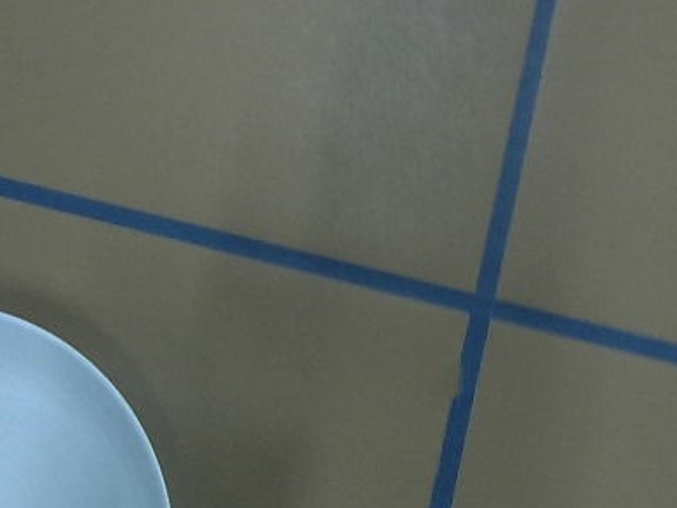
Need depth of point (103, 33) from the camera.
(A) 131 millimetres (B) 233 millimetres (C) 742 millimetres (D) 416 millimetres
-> (D)
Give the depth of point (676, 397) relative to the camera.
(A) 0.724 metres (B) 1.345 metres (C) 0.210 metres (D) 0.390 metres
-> (D)
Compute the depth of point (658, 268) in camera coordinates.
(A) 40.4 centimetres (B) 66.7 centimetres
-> (A)
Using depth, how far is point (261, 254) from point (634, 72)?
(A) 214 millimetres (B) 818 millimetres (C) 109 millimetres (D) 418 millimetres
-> (A)
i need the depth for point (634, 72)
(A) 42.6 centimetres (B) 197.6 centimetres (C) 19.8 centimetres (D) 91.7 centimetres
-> (A)
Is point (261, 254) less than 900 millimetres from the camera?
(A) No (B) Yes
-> (B)
